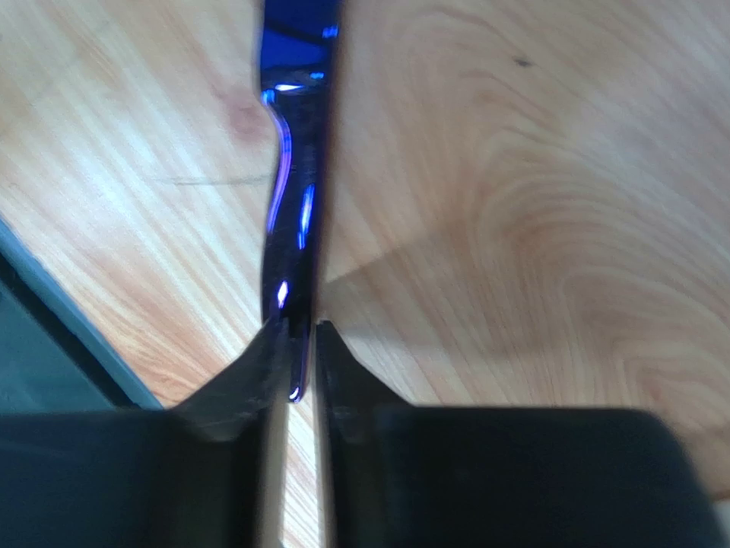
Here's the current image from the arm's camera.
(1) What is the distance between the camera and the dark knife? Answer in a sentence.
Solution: The distance between the camera and the dark knife comes out to 11.2 centimeters.
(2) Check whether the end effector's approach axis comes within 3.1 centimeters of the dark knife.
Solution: nope
